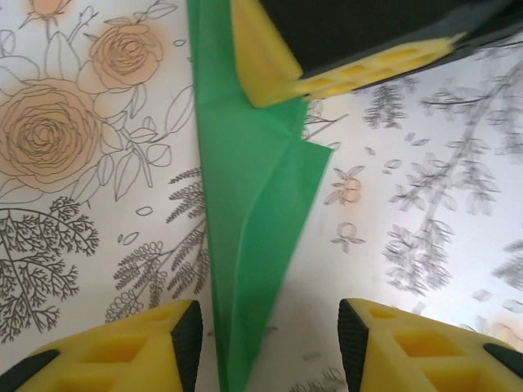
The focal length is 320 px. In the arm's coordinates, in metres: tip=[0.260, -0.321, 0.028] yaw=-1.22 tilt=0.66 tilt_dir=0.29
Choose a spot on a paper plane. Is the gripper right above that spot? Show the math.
Paper plane: pixel (253, 211)
Spot straight below the gripper: (268, 306)
Error right in the picture ≈ -0.004 m
Error up in the picture ≈ 0.032 m
Picture right, in the arm's axes = (cos(yaw), sin(yaw)) = (cos(-1.22), sin(-1.22)) = (0.344, -0.939)
Picture up, in the arm's axes = (-sin(yaw), cos(yaw)) = (0.939, 0.344)
Move = error right · picture right + error up · picture up = -0.004 · (0.344, -0.939) + 0.032 · (0.939, 0.344) = (0.029, 0.015) m
Target = tip + move = (0.260, -0.321) + (0.029, 0.015) = (0.289, -0.306) m
Length of the move = √(0.029² + 0.015²) = 0.033 m
Lined up (within 0.02 m)? 0.033 ≥ 0.02, so no
